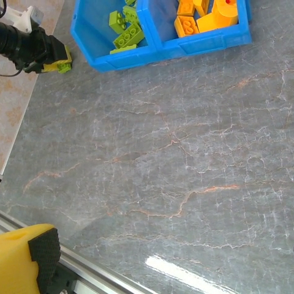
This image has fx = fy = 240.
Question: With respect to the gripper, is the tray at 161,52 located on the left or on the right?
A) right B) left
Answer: B) left

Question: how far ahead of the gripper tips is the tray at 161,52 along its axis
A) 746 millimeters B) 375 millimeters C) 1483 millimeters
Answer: B) 375 millimeters

